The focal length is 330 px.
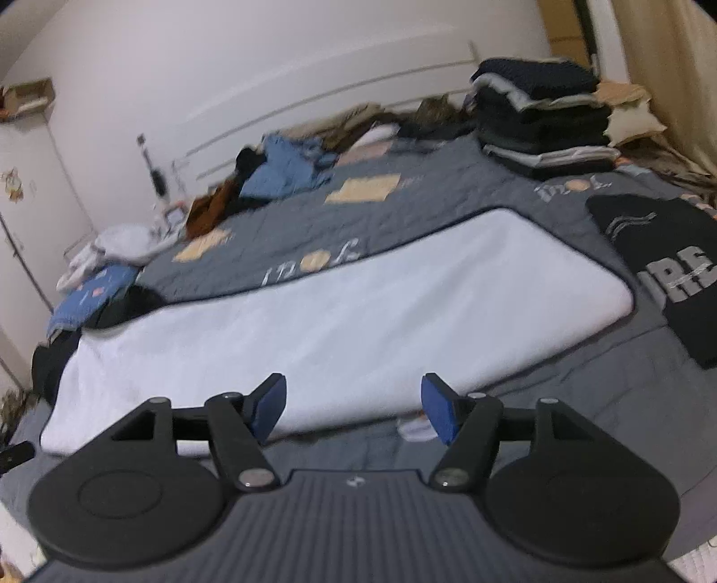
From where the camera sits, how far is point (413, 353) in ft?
1.129

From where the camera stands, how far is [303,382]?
0.348 metres

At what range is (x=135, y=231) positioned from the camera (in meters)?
1.147

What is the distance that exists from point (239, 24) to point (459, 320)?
192.0 centimetres

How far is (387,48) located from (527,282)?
1.600 m

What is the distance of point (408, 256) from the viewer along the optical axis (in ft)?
1.647

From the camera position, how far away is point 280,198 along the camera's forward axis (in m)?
1.075

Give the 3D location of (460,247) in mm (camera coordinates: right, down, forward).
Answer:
(151, -79, 466)

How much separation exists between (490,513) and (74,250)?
2.685m

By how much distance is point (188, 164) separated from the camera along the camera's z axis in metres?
1.704

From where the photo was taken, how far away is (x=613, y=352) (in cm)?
25.0

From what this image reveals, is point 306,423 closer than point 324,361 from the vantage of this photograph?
Yes

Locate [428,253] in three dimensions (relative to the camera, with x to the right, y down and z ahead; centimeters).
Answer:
(10.8, -7.3, 49.0)

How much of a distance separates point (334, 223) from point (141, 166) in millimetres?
1820

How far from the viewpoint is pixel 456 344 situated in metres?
0.333

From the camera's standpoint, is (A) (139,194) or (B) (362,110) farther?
(A) (139,194)

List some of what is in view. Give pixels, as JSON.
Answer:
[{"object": "black printed shirt", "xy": [672, 260]}]

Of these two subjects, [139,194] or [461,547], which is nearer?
[461,547]
